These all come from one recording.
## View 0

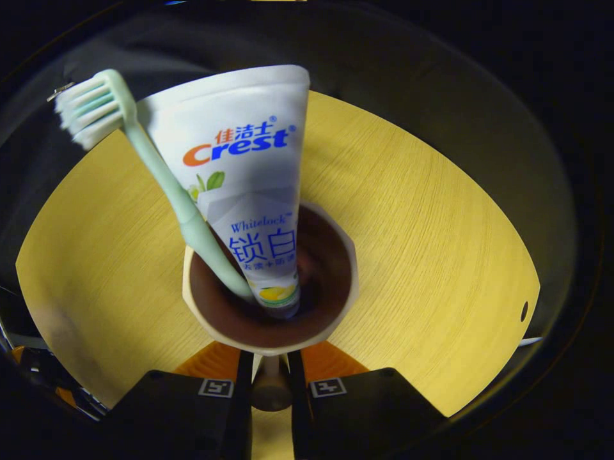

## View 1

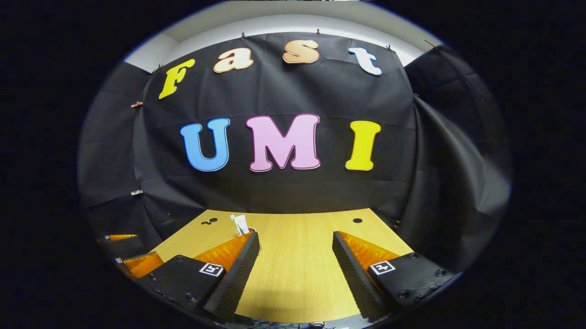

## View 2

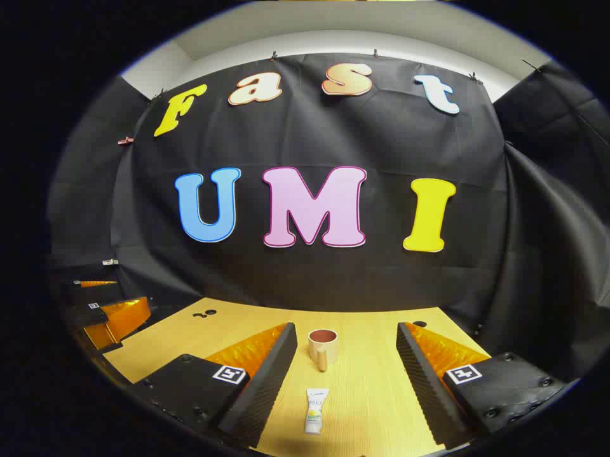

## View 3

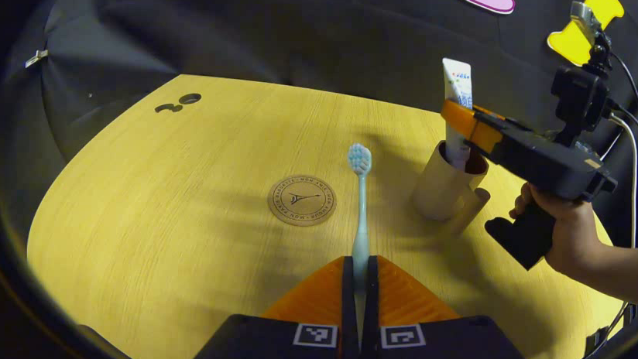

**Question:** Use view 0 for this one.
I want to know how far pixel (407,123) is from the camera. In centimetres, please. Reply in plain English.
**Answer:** Somewhere near 24cm.

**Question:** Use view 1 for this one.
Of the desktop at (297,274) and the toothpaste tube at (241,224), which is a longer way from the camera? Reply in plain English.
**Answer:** The more distant is the toothpaste tube.

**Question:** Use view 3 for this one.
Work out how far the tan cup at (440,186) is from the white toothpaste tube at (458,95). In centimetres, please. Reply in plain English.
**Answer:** Somewhere around 12cm.

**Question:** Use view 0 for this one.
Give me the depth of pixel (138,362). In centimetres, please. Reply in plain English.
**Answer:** Roughly 12cm.

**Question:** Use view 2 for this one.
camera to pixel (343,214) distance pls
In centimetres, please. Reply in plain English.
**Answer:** Depth: 70cm.

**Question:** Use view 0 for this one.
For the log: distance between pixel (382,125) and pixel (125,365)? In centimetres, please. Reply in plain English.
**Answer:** They're about 52cm apart.

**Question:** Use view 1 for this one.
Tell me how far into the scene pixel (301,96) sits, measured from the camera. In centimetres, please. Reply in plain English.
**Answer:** Pixel (301,96) sits about 60cm away.

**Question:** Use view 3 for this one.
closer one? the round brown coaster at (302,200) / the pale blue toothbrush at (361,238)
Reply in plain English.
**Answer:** The pale blue toothbrush, it seems.

